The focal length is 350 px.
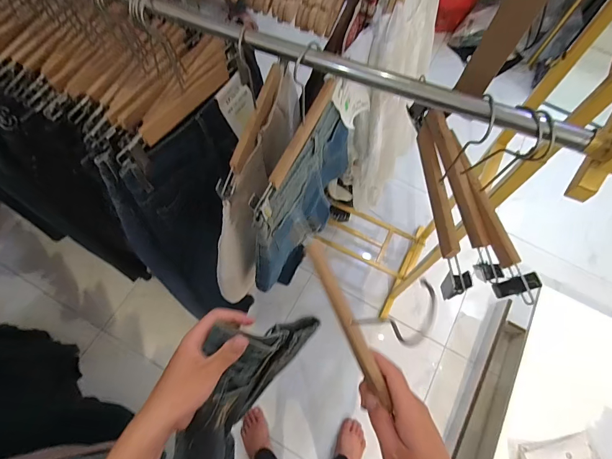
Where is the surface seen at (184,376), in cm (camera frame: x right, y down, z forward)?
(-12.9, 15.7, 37.7)

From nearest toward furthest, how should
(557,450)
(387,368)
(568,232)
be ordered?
(387,368) → (557,450) → (568,232)

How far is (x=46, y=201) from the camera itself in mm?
899

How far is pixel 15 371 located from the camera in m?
1.003

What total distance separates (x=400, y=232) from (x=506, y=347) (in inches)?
23.07

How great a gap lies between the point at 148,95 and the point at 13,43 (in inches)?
10.16

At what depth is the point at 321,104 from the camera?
1.791ft

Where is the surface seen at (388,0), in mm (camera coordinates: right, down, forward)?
(160, -443, 682)

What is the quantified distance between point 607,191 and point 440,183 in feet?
4.945

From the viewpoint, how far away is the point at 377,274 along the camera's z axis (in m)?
1.451

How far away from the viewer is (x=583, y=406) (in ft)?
3.294

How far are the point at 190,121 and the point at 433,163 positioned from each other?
38.5 cm

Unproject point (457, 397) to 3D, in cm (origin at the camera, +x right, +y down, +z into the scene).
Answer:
(56.1, 62.3, 130.6)

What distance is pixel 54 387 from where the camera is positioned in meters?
1.091

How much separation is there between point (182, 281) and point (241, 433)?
688 mm

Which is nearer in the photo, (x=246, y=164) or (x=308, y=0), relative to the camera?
(x=246, y=164)

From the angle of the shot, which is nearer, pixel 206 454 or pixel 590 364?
pixel 206 454

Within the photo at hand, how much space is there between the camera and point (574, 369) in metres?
1.033

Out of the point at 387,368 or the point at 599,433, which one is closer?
the point at 387,368

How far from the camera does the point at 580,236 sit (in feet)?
4.813

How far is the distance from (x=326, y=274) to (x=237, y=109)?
403 millimetres

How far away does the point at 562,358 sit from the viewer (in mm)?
1040

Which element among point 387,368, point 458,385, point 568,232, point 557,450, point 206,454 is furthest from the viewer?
point 568,232
